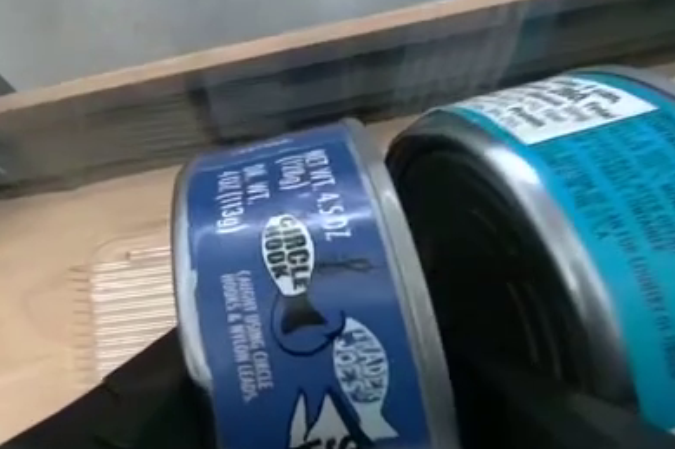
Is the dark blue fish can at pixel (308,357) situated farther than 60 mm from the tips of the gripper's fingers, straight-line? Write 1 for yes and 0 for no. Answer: 0
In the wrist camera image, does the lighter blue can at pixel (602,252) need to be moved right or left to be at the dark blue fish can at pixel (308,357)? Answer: left
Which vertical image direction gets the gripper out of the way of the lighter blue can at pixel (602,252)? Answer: down
